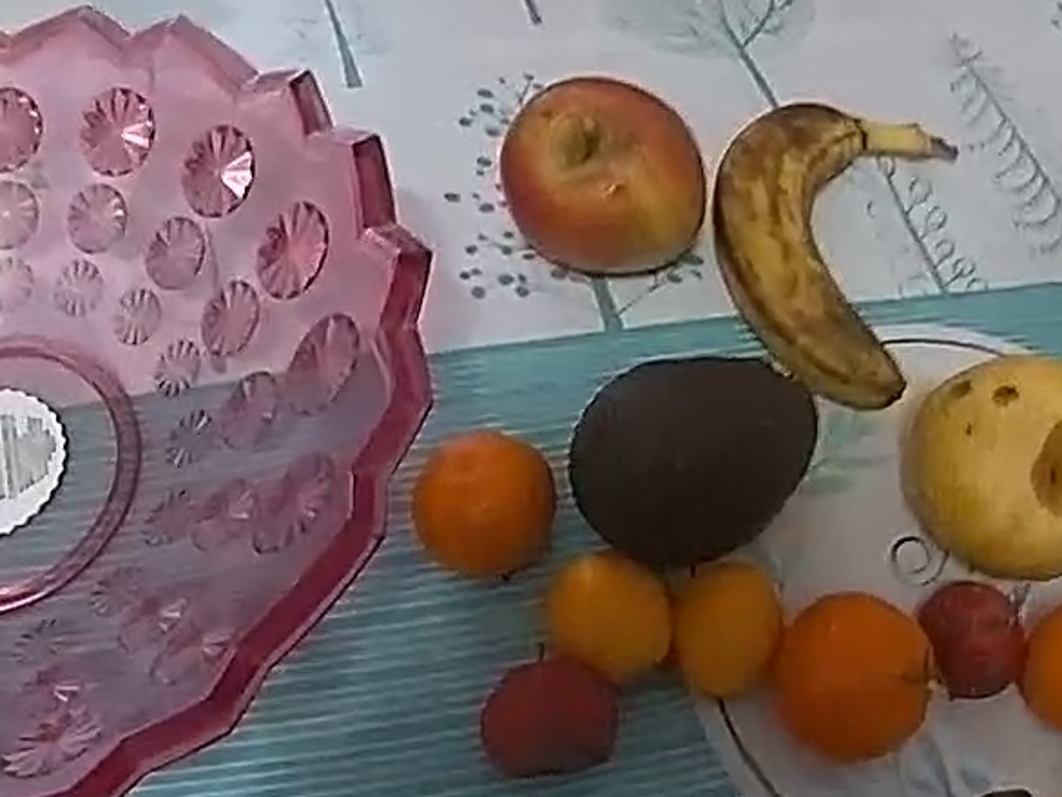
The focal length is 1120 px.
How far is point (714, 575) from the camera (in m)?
0.293
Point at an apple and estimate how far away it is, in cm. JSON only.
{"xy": [602, 172], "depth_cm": 33.0}
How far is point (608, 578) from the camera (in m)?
0.288
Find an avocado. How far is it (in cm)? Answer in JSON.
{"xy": [689, 457], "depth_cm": 28.7}
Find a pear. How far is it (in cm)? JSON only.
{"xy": [1023, 460], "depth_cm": 28.4}
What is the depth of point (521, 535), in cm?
29.8
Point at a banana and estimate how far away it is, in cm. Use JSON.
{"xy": [807, 256], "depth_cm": 34.3}
